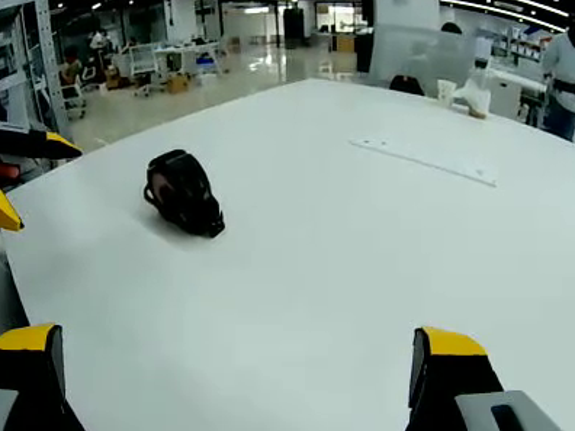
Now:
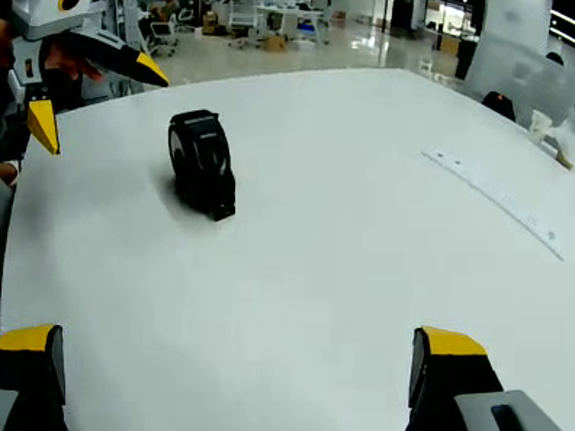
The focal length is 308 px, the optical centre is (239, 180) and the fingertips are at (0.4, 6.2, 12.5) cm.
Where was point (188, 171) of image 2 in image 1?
[176, 202]
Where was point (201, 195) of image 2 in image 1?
[193, 219]
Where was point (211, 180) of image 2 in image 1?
[198, 206]
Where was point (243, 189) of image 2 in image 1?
[221, 209]
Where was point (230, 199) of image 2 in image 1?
[218, 217]
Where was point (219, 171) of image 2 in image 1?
[204, 196]
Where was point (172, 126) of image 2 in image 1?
[152, 169]
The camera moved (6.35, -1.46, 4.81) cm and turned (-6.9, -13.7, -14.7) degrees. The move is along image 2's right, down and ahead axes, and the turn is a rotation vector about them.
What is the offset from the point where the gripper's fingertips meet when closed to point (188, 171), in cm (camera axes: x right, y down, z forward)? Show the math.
Match in image 1: (176, 202)
Lens distortion: small
Without the rotation = (176, 202) rotated by (6.9, 13.7, 14.7) degrees = (251, 158)
Parallax in x = 251 - 188 = 63 px
Pixels from centre = 251 - 239 = 12 px
Depth = (focal length * move right - pixels from centre * move ahead) / parallax = (308 * 6.35 - 12 * 4.81) / 63 = (1955.8 - 57.72) / 63 = 1898.08 / 63 = 30.1 cm
Right of the camera = (x - centre x) * depth / focal length = (188 - 239) * 30.1 / 308 = -5.0 cm
Down from the camera = (y - centre y) * depth / focal length = (171 - 180) * 30.1 / 308 = -0.9 cm
From the fingertips = (right, down, depth) - fingertips = (-5.0, -0.9, 30.1) - (0.4, 6.2, 12.5) = (-5.4, -7.1, 17.6) cm
Between the fingers? no
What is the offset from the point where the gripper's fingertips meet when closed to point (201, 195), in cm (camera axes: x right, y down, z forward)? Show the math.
Match in image 1: (193, 219)
Lens distortion: small
Without the rotation = (193, 219) rotated by (6.9, 13.7, 14.7) degrees = (263, 178)
Parallax in x = 263 - 201 = 62 px
Pixels from centre = 263 - 239 = 24 px
Depth = (focal length * move right - pixels from centre * move ahead) / parallax = (308 * 6.35 - 24 * 4.81) / 62 = (1955.8 - 115.44) / 62 = 1840.36 / 62 = 29.7 cm
Right of the camera = (x - centre x) * depth / focal length = (201 - 239) * 29.7 / 308 = -3.7 cm
Down from the camera = (y - centre y) * depth / focal length = (195 - 180) * 29.7 / 308 = 1.4 cm
From the fingertips = (right, down, depth) - fingertips = (-3.7, 1.4, 29.7) - (0.4, 6.2, 12.5) = (-4.1, -4.8, 17.2) cm
Between the fingers? no
